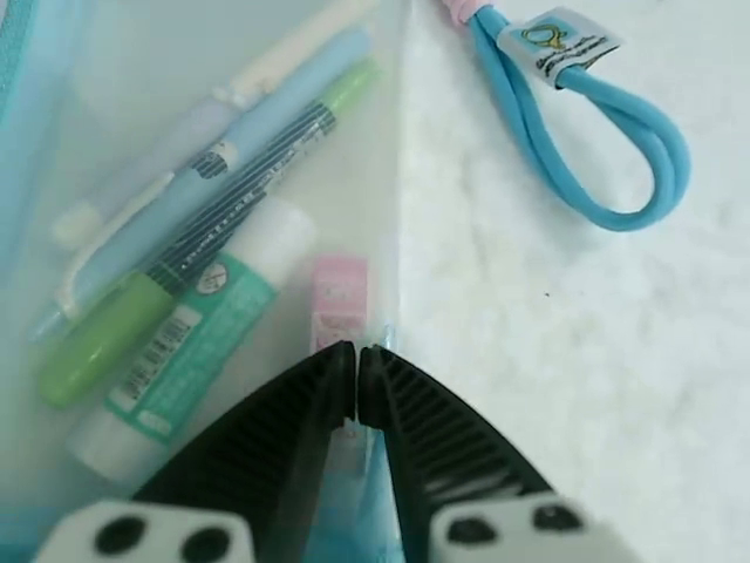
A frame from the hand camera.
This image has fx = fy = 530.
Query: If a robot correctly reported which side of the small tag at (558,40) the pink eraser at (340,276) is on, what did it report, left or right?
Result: left
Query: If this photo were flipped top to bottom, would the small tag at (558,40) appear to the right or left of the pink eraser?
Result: right
